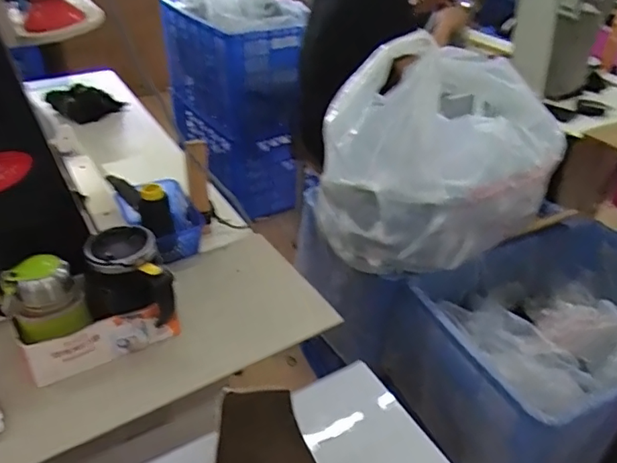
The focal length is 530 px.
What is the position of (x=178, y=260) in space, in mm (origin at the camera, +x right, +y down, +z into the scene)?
(-212, 47, 859)

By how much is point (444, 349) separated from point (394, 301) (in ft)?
0.471

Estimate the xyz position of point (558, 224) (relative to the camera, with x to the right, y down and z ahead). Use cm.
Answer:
(61.2, -1.7, 128.9)

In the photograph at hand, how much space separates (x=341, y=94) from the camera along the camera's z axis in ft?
3.854

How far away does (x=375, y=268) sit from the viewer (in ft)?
3.665

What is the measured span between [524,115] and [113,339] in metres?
1.050

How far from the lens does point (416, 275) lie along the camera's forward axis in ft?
3.574

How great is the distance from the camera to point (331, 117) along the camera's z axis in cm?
113.5

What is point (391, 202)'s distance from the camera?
101.9 cm

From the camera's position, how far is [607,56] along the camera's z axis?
171.4cm

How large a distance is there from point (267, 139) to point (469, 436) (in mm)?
1584

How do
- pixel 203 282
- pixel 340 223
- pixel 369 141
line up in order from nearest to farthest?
pixel 203 282
pixel 369 141
pixel 340 223

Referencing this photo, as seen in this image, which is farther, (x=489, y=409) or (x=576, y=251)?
(x=576, y=251)

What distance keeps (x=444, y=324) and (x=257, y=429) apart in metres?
0.583

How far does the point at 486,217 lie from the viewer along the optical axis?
42.41 inches

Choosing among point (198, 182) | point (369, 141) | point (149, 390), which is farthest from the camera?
point (369, 141)

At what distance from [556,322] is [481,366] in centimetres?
38.2

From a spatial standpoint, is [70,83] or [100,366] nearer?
[100,366]

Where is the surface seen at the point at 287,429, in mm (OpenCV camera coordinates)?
(-22, 208, 552)

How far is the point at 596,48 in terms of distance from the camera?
1.603 m

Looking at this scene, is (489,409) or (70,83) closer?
(489,409)

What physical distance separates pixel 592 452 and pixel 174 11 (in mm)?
2329

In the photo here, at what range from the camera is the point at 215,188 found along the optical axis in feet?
2.968
